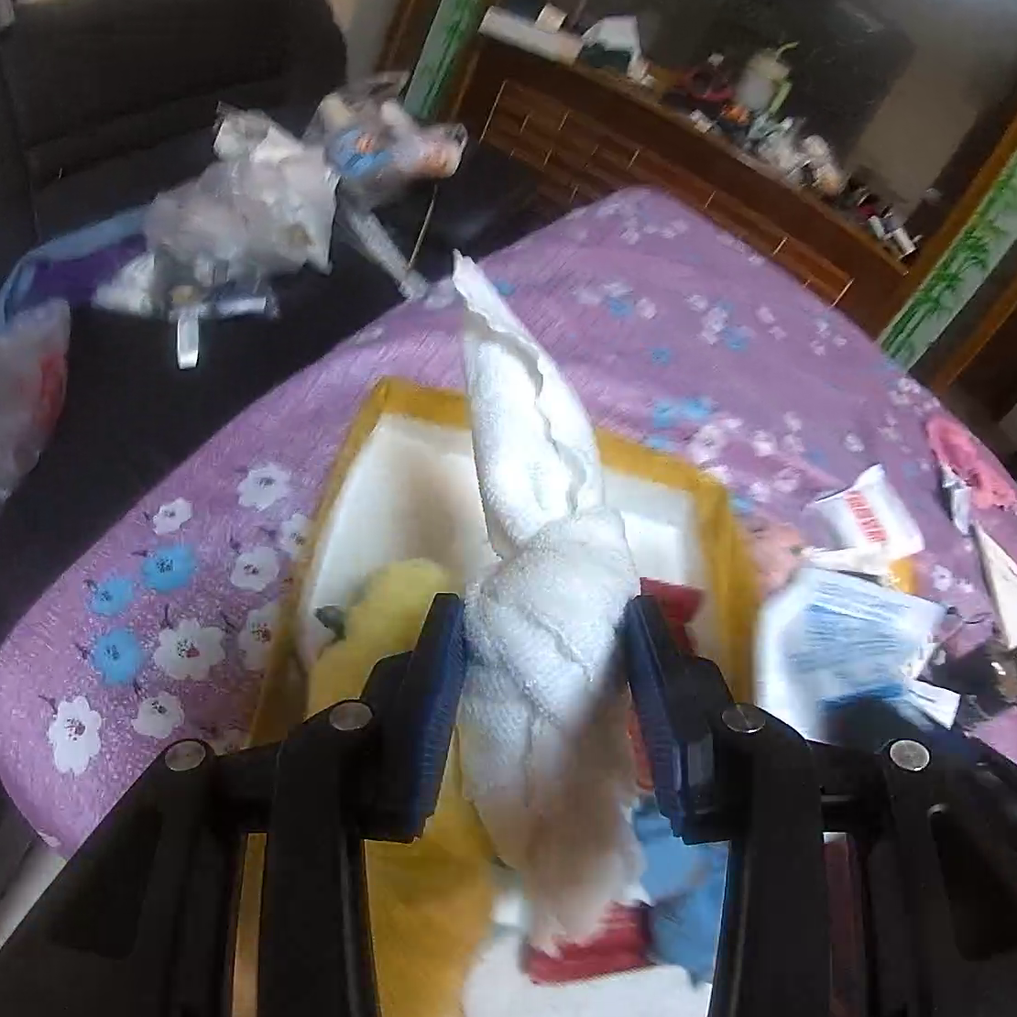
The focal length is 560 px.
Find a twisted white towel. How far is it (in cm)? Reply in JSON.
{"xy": [543, 708], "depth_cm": 10.7}
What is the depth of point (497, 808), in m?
0.111
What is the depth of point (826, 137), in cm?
110.4
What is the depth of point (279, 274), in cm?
81.3
